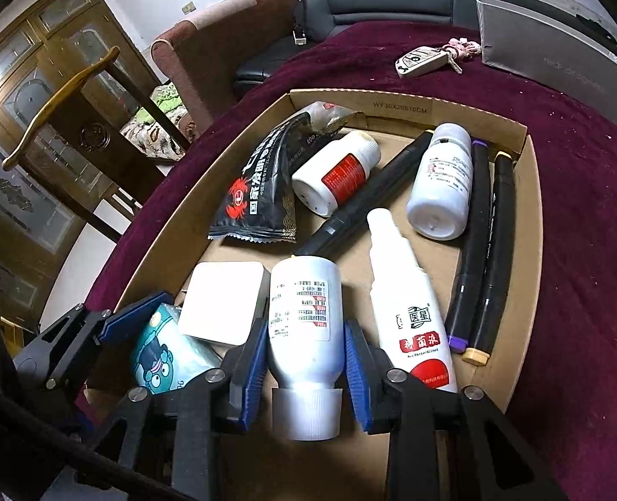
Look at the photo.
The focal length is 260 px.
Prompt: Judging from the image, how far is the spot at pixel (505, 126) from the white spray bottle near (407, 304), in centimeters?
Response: Roughly 14.1 centimeters.

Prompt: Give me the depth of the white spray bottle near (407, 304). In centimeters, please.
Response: About 9.8 centimeters.

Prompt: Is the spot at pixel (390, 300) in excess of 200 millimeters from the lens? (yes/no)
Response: no

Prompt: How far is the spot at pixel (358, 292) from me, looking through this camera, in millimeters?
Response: The spot at pixel (358, 292) sits about 134 millimeters away.

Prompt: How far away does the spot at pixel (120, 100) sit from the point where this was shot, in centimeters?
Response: The camera is 194.2 centimeters from the spot at pixel (120, 100).

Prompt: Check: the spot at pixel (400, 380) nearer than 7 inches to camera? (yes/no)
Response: yes

